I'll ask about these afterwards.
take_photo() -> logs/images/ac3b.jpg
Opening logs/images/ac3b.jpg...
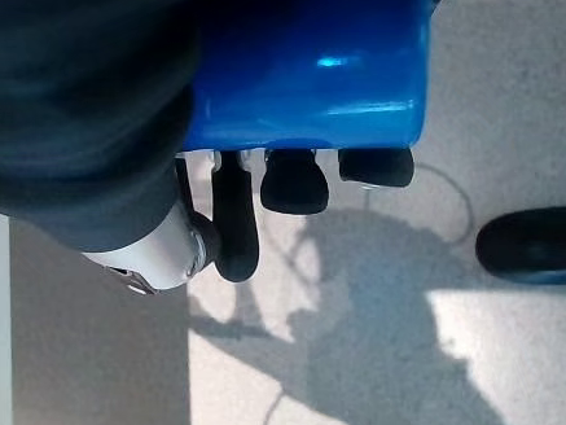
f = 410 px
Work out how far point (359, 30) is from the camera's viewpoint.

roughly 0.08 metres

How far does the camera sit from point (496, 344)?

roughly 0.42 metres

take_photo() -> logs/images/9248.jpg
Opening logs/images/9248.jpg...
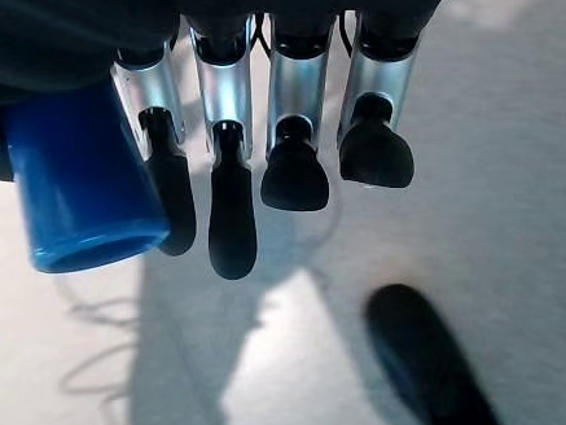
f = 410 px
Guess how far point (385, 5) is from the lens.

roughly 0.08 metres

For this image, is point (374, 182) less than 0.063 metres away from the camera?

no

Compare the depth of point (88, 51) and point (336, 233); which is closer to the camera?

point (88, 51)

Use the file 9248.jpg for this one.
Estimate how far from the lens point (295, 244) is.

roughly 0.42 metres

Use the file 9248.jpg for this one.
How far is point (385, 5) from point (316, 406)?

roughly 0.40 metres

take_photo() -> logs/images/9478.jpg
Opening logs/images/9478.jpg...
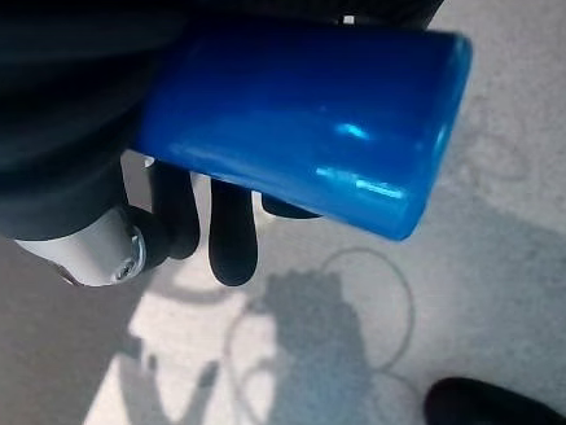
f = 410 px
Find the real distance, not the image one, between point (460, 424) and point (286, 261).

roughly 0.21 metres

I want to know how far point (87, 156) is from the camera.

roughly 0.07 metres

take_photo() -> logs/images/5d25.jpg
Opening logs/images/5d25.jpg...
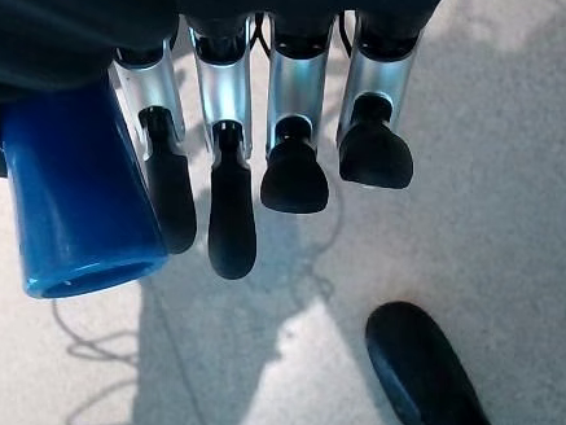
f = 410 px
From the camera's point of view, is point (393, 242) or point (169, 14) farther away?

point (393, 242)

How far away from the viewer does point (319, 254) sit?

roughly 0.42 metres

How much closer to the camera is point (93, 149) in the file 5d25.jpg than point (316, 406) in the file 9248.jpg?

0.32 metres

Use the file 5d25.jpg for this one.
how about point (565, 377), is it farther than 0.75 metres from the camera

no

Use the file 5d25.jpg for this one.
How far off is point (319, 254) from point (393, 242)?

roughly 0.07 metres

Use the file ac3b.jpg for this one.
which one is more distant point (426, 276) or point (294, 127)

point (426, 276)

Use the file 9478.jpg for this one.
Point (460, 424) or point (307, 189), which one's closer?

point (307, 189)

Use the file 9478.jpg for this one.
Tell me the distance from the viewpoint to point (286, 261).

roughly 0.43 metres

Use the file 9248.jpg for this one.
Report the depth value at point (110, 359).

roughly 0.41 metres

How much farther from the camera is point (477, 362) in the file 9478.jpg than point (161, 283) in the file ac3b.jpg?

0.29 metres

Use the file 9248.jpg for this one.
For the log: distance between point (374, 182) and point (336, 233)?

roughly 0.30 metres

